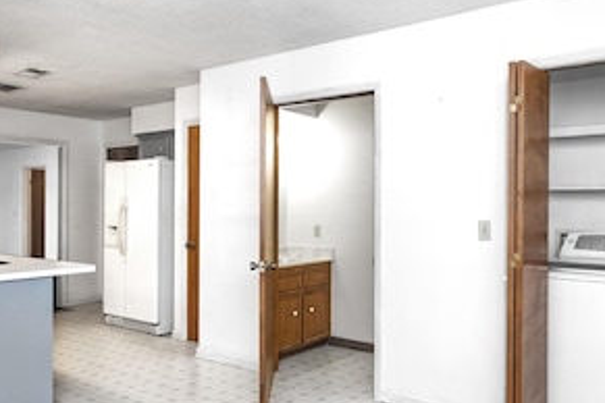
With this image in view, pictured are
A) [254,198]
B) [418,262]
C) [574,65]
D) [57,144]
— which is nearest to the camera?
[574,65]

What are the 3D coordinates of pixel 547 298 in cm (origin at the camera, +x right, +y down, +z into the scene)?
(141, 56, 322)

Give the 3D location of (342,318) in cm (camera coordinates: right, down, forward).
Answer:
(37, 110, 525)

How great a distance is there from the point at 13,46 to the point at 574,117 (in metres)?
3.97

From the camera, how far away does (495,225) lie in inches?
129

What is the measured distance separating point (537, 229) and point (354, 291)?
2364mm

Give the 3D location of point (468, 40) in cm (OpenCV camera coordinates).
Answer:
(100, -96, 341)

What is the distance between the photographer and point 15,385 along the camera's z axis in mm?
3250

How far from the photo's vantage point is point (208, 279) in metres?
4.86

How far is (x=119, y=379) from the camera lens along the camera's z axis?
14.0 ft

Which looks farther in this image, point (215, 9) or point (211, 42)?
point (211, 42)

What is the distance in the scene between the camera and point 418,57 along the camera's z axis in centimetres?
361

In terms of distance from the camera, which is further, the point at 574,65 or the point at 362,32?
the point at 362,32

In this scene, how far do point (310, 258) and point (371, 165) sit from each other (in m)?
1.00

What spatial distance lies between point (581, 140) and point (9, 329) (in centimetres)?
372

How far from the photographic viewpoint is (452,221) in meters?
3.46

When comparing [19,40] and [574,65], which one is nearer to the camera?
[574,65]

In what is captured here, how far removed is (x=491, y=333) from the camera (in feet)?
10.8

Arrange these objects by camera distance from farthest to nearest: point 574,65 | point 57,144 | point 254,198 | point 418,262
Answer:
point 57,144
point 254,198
point 418,262
point 574,65

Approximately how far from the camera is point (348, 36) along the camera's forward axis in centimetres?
391

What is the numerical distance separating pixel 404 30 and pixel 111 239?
4008 millimetres

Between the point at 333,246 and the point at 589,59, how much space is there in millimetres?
2914

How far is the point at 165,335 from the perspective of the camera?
5.75 metres
